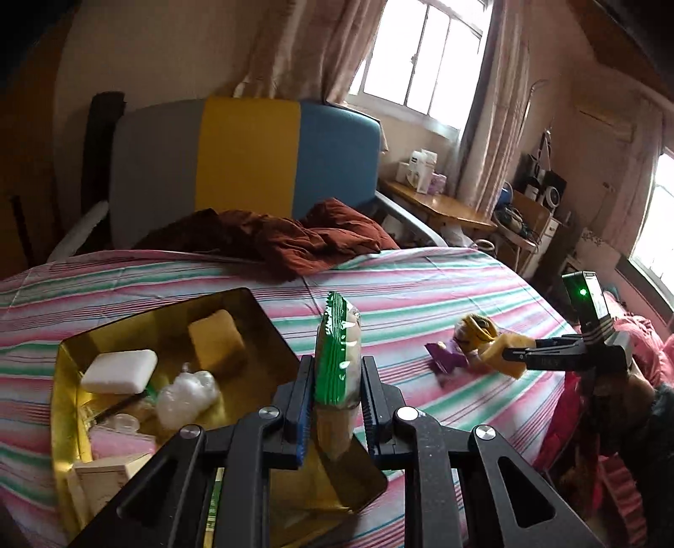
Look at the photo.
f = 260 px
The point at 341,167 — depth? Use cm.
approximately 97.6 cm
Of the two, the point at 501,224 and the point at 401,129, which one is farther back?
the point at 501,224
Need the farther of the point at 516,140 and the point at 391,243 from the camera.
the point at 516,140
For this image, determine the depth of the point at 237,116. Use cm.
approximately 73.8 cm
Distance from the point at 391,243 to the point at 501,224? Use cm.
approximately 134.9 cm
